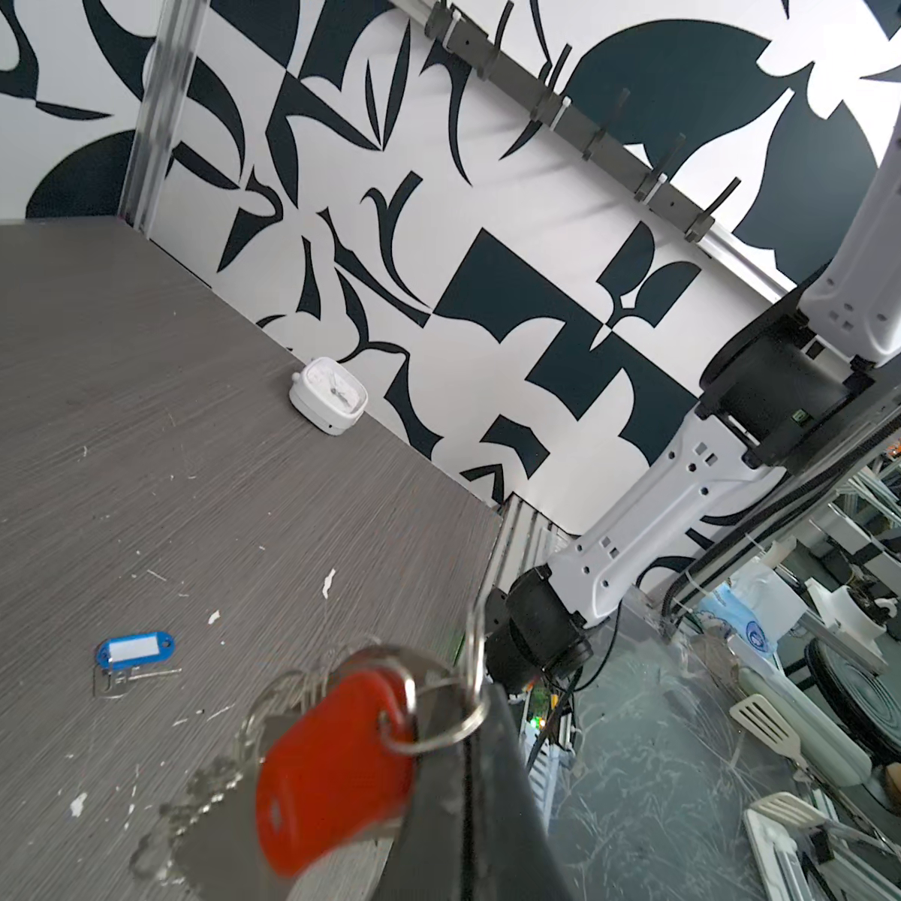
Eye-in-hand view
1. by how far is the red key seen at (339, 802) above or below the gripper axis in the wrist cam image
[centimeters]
0.8 cm down
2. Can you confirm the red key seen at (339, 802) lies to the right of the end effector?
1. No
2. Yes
1
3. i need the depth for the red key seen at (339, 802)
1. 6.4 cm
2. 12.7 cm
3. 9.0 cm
3
